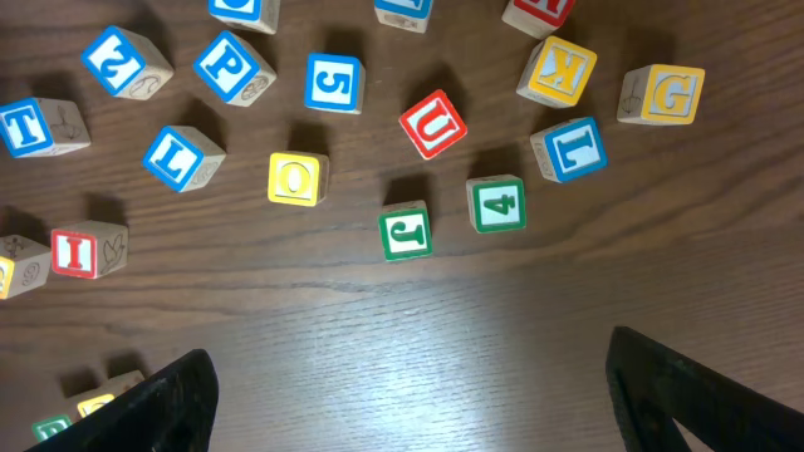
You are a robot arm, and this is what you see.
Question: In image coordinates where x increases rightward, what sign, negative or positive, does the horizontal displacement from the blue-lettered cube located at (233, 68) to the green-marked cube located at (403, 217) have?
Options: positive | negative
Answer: positive

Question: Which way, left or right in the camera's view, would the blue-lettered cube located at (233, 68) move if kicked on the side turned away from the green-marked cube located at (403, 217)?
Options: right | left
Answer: right

